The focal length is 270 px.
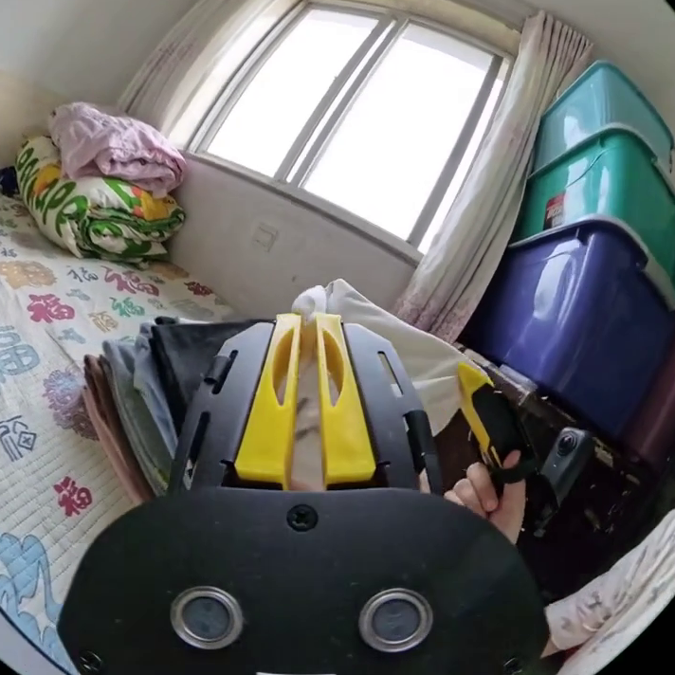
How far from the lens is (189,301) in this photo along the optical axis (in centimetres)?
123.8

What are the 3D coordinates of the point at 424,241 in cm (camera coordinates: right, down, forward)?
(56.4, -59.7, 159.3)

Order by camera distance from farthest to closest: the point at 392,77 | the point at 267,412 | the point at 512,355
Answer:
1. the point at 392,77
2. the point at 512,355
3. the point at 267,412

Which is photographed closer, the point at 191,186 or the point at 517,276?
the point at 517,276

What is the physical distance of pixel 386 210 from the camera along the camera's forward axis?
1.587 m

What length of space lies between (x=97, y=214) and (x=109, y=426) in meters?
1.108

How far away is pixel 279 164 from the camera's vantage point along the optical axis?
158.7cm

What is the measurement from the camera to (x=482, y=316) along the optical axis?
1064mm

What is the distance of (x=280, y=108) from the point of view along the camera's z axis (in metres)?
1.517

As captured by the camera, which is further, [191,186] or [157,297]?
[191,186]

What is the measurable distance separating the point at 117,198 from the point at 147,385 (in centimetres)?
117.0

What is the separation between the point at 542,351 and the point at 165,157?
1.919 metres

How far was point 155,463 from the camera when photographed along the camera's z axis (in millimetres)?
366

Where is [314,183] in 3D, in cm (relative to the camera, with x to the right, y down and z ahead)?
(-13.9, -103.1, 160.6)

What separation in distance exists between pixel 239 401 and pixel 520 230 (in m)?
1.335

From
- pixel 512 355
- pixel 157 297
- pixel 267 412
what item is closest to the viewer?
pixel 267 412

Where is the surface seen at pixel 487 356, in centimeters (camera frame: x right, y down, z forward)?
(55.5, 8.0, 91.1)

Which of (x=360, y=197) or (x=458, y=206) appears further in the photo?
(x=360, y=197)

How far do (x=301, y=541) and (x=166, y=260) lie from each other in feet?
6.174

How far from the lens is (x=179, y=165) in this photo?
1222 millimetres

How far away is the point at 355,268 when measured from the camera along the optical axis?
1.380 meters

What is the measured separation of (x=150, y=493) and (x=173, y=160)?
1.665 meters

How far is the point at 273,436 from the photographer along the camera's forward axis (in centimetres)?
7.1
